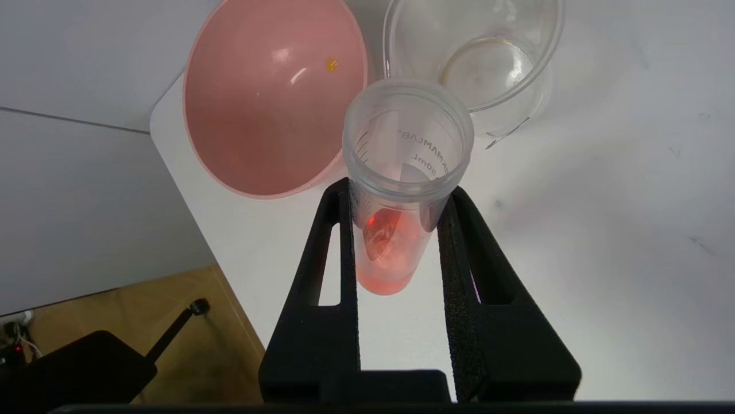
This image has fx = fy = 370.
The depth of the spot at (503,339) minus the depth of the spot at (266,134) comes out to -24.6 cm.
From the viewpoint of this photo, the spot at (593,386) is 24.5 cm away.
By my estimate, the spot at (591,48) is 23.9 cm from the camera.
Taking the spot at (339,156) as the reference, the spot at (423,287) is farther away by 5.4 cm.
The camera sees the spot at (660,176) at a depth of 22.7 cm.
